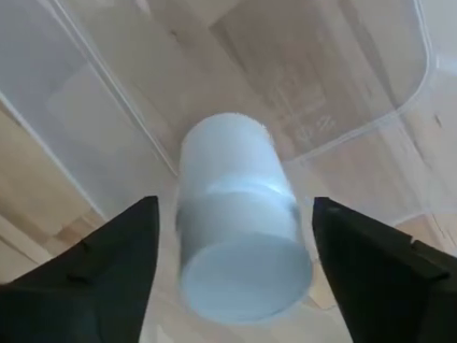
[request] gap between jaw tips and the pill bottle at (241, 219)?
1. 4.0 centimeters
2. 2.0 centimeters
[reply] 2
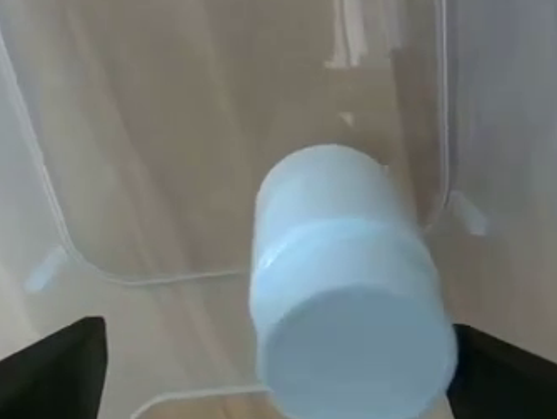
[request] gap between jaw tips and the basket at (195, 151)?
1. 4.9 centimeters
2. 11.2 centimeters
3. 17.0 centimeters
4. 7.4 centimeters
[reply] 4
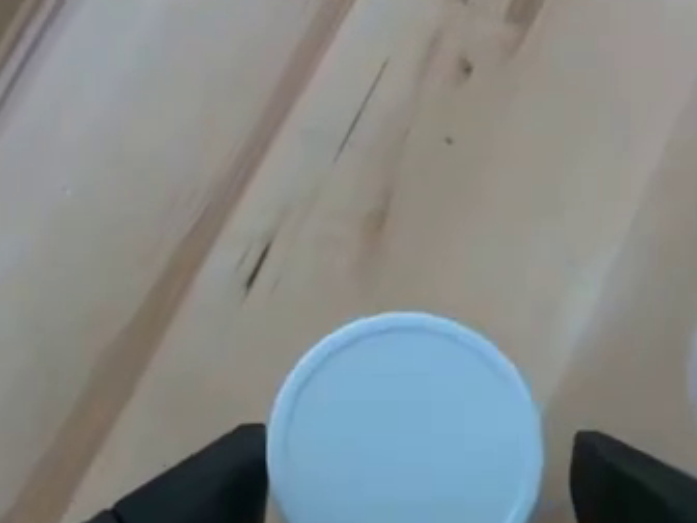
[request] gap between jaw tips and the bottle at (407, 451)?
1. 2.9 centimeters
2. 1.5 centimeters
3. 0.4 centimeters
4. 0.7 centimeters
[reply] 1
